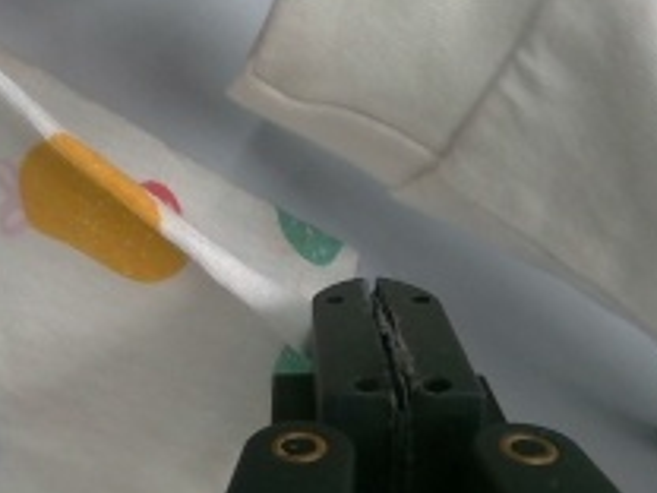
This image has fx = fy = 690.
(1) Please verify whether the lens is less than 4.3 inches from the surface at x=1, y=93.
Solution: no
(2) What's the depth of the surface at x=102, y=365 in this frame? Reply in plain English.
Solution: Roughly 5.9 inches.
(3) Please tell me the depth of the surface at x=655, y=453 as seen from the camera. Reply in plain English.
Solution: Roughly 9.3 inches from the viewpoint.
